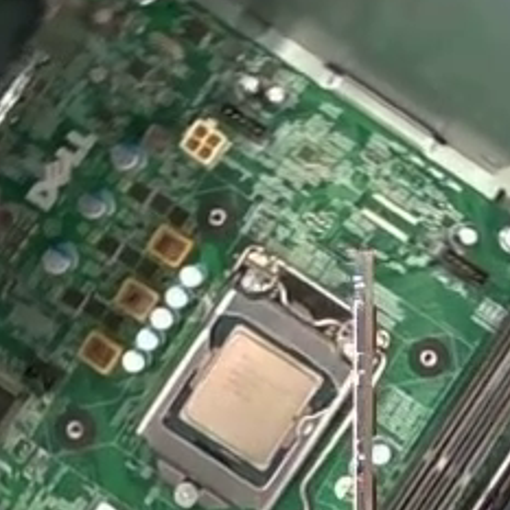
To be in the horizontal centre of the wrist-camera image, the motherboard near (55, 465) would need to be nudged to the right.
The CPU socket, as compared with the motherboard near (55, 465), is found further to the right in the image.
